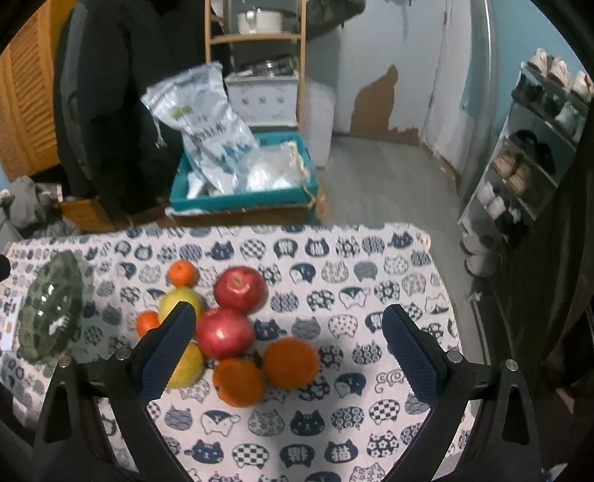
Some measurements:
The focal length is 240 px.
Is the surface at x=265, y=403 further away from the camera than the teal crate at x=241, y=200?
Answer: no
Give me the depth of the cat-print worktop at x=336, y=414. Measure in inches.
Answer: 9.1
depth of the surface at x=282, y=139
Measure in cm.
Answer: 68.8
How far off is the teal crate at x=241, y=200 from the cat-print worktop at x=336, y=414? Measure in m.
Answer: 0.453
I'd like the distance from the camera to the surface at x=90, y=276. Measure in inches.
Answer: 12.4
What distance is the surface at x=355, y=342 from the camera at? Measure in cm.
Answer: 29.9
